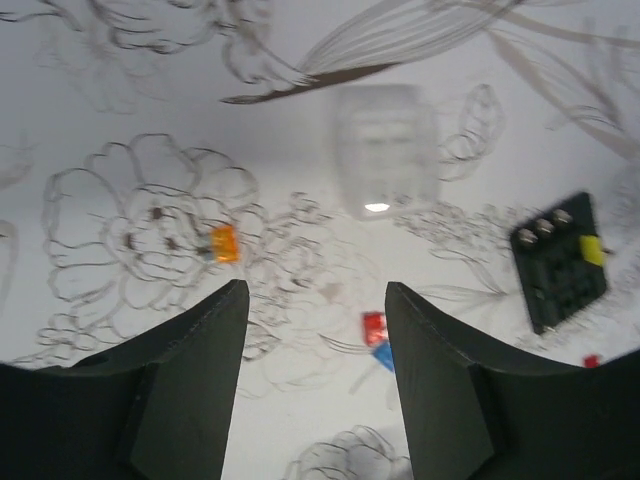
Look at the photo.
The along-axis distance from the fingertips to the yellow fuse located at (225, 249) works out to 5 cm.
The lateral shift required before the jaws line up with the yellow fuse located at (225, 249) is 4 cm left.
